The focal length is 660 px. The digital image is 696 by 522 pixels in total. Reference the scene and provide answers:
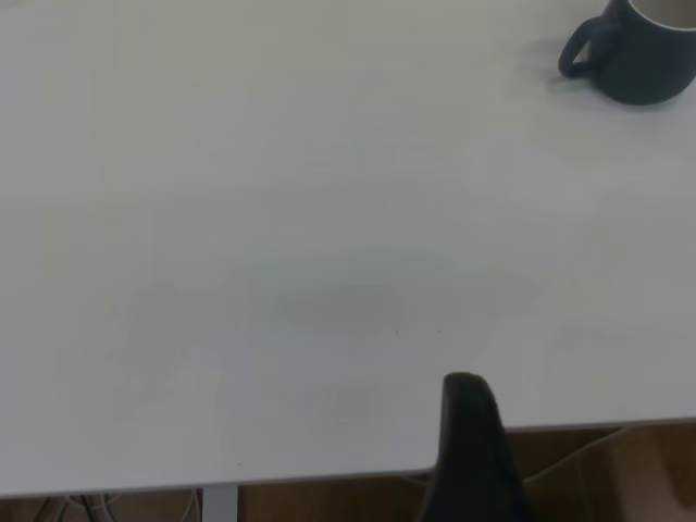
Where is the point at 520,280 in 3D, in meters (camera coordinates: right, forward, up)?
(0.126, 0.510, -0.008)

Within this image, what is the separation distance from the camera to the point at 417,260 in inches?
20.33

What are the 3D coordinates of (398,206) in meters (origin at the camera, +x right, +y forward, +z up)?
(0.035, 0.537, 0.051)

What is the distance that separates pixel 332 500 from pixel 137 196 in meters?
0.80

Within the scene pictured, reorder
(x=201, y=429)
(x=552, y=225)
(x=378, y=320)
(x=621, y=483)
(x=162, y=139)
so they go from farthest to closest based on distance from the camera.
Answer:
(x=621, y=483)
(x=162, y=139)
(x=552, y=225)
(x=378, y=320)
(x=201, y=429)

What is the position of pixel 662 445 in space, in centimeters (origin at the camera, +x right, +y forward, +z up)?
(58.8, 128.8, -33.8)

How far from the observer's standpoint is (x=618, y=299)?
0.50 meters

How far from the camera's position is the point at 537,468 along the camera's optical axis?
1266mm

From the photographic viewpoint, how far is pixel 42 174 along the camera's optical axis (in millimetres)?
549

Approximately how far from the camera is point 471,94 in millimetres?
585

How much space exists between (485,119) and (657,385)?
0.25 meters

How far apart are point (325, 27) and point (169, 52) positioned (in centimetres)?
14.3

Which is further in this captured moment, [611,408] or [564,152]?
[564,152]

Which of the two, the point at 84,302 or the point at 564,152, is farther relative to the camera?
the point at 564,152

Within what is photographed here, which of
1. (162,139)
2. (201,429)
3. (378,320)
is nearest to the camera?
(201,429)

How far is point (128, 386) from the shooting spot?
47.5cm

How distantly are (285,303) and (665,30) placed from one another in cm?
34.4

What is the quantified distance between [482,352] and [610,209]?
0.538 feet

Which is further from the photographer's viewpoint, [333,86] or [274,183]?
[333,86]

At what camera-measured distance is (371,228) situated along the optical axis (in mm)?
529

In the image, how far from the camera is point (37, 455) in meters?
0.46

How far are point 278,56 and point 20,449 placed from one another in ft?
1.25

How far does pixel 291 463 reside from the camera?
453mm
